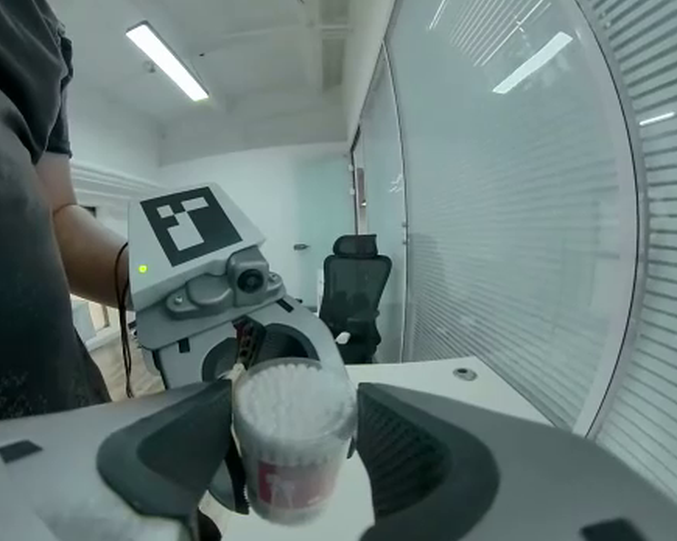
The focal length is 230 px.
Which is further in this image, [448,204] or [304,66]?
[304,66]

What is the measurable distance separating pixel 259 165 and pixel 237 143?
50.9 cm

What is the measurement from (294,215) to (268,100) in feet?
6.07

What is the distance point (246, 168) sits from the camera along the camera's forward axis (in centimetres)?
306.6

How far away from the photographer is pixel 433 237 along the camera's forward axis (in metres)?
1.01

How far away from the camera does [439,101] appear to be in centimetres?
78.2

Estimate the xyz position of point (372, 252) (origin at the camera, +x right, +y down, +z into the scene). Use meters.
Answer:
(0.232, -0.119, 1.597)

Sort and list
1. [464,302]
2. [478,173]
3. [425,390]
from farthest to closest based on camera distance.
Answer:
[464,302], [478,173], [425,390]

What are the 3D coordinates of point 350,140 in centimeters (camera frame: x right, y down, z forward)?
(20.4, -170.2, 288.4)

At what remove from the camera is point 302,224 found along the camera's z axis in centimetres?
321.6

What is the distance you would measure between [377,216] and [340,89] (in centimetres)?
252.2

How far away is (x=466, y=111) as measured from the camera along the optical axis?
2.121 ft

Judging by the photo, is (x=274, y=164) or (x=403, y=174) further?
(x=274, y=164)

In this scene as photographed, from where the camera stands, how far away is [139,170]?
2.57 meters

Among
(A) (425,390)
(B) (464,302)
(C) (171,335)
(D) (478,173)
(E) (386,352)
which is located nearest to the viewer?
(C) (171,335)

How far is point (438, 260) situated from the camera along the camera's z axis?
97.3 centimetres

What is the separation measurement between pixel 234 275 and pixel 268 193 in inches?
130.86

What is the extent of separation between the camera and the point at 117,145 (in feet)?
6.82

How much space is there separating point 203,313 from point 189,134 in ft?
13.75

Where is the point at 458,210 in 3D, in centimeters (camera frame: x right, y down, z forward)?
(42.9, -20.8, 80.0)

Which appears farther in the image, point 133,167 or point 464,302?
point 133,167

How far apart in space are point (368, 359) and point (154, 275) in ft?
4.63

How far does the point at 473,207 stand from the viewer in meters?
0.71
